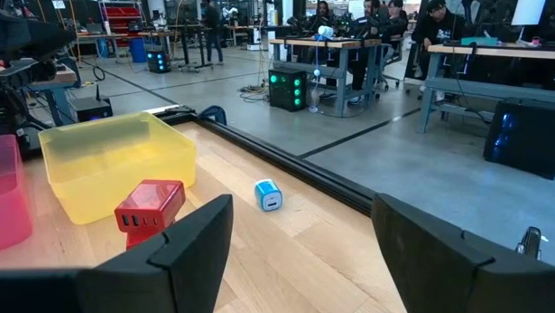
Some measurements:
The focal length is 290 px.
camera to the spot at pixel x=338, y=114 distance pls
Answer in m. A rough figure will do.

3.4

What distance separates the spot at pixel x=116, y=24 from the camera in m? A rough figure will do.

4.5

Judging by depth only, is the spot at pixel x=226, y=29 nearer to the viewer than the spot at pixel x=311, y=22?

no

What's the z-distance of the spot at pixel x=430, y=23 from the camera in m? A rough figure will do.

2.6

